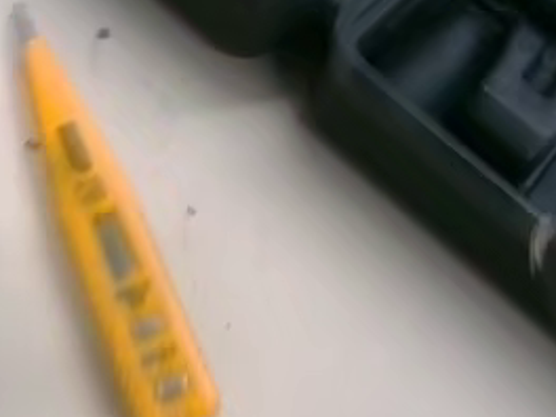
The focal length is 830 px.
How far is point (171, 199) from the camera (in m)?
0.194
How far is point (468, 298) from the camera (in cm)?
20.7
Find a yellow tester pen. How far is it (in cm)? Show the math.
Location: (169, 392)
Opposite edges: (65, 240), (141, 208)
Apparent span = sqrt((141 - 65)^2 + (240 - 208)^2) = 82 px
Physical span ≈ 1.8 cm
Depth = focal length * physical span / apparent span = 830 * 1.8 / 82 = 18.2 cm
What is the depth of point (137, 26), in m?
0.215
